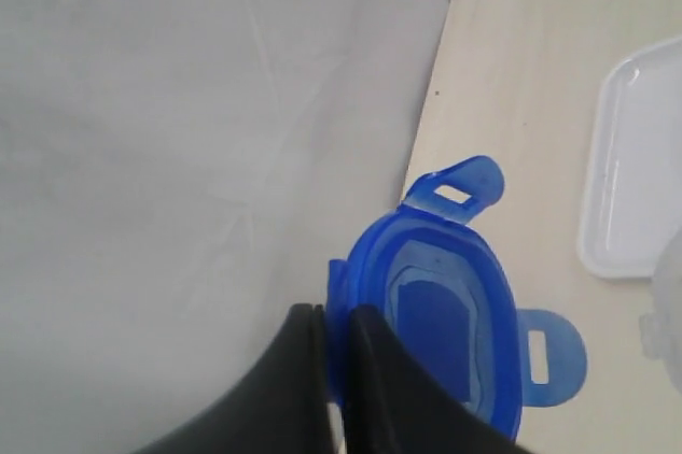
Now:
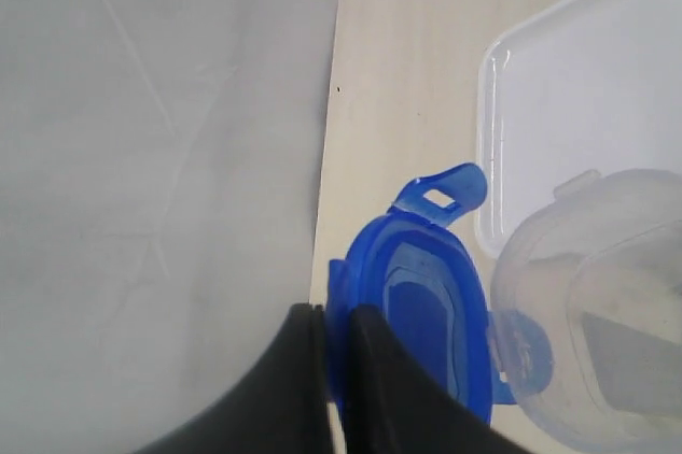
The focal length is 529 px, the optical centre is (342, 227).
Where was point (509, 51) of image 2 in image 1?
[637, 70]
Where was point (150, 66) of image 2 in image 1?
[266, 45]
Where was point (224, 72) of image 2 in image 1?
[331, 62]
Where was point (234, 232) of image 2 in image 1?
[318, 217]
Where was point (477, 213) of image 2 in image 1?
[583, 228]
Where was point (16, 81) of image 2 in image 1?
[148, 40]
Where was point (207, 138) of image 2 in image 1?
[307, 122]
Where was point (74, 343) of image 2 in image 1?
[162, 295]
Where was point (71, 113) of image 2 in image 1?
[191, 78]
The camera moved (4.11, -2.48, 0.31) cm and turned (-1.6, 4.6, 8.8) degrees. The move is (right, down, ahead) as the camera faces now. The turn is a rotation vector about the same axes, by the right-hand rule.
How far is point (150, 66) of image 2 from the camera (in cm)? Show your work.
Same point in image 1: (266, 45)
Lens distortion: small
Corrected for the turn = (266, 45) rotated by (1.6, -4.6, -8.8) degrees = (192, 43)
Disparity in x = 192 - 150 = 42 px
Pixels from centre = 192 - 342 = -150 px
Depth = (focal length * move right - pixels from centre * move ahead) / disparity = (529 * 4.11 - (-150) * 0.31) / 42 = (2174.19 - (-46.5)) / 42 = 2220.69 / 42 = 52.9 cm
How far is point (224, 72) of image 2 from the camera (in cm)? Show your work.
Same point in image 1: (331, 62)
Lens distortion: small
Corrected for the turn = (331, 62) rotated by (1.6, -4.6, -8.8) degrees = (261, 51)
Disparity in x = 261 - 224 = 37 px
Pixels from centre = 261 - 342 = -81 px
Depth = (focal length * move right - pixels from centre * move ahead) / disparity = (529 * 4.11 - (-81) * 0.31) / 37 = (2174.19 - (-25.11)) / 37 = 2199.3 / 37 = 59.4 cm
